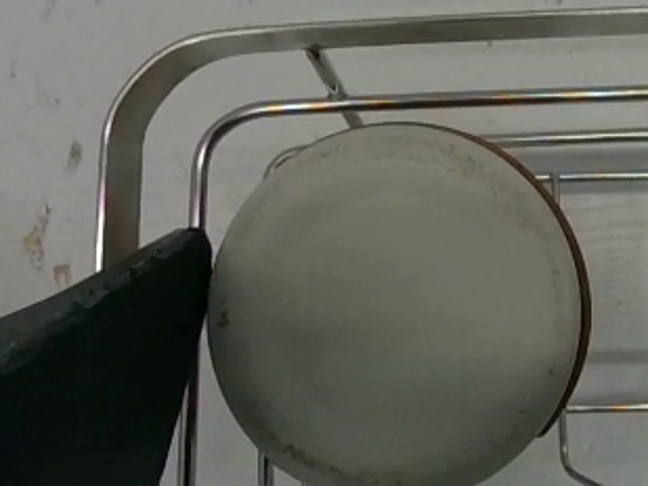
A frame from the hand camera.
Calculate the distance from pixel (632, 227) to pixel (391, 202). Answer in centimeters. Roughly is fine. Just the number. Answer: 13
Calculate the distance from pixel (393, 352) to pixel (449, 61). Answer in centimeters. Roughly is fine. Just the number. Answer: 14
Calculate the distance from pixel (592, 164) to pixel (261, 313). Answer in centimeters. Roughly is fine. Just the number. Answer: 14
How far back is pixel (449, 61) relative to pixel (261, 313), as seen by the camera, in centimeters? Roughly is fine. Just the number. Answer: 11
